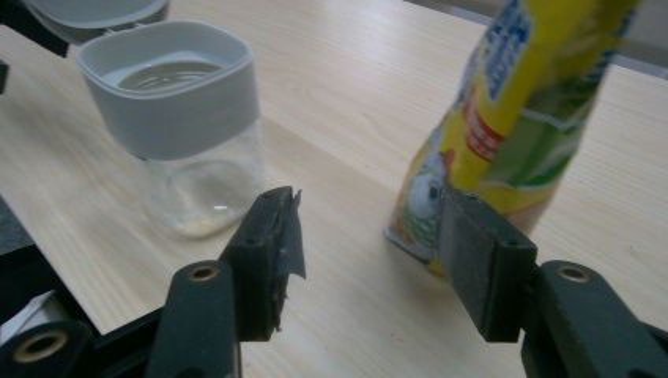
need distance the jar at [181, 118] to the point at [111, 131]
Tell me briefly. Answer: ~1.8in
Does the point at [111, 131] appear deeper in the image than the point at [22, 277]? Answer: No.
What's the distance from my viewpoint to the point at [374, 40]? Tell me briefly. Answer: Roughly 17.8in from the viewpoint.
